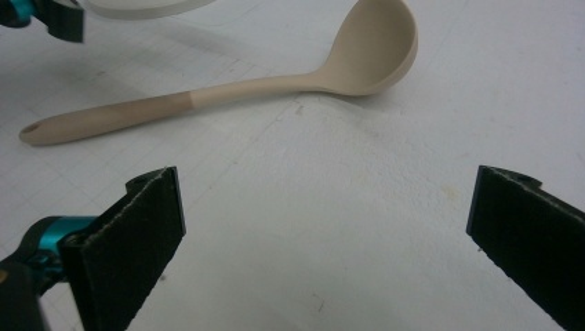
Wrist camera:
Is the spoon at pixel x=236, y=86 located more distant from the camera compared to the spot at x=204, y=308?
Yes.
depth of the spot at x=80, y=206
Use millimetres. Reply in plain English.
Relative to the camera, the spot at x=80, y=206 sits at a depth of 188 millimetres.
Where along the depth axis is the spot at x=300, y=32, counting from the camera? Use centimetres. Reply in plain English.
The spot at x=300, y=32 has a depth from the camera of 30.1 centimetres.
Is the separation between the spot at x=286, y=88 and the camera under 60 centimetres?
Yes.
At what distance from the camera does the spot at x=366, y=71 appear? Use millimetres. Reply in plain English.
Along the camera's viewing axis, the spot at x=366, y=71 is 225 millimetres out.
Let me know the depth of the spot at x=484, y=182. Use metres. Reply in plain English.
Seen from the camera, the spot at x=484, y=182 lies at a depth of 0.086 metres.
